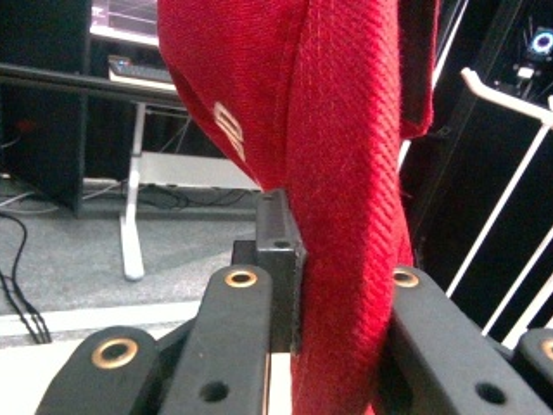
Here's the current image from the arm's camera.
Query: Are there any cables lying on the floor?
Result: Yes, dark cables on the left
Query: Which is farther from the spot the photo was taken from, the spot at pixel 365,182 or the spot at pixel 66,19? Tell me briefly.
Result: The more distant is the spot at pixel 66,19.
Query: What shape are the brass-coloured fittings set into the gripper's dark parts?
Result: Round, like rings
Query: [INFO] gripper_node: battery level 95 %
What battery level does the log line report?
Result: The log line reports a battery level of 95 %.
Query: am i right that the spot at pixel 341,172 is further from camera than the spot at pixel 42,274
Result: No
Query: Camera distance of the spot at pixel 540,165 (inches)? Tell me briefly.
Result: Looks like 49.1 inches.
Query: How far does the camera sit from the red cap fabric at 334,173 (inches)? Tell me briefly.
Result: The camera is 2.9 inches from the red cap fabric at 334,173.
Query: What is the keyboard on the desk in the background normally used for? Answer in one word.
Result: Typing
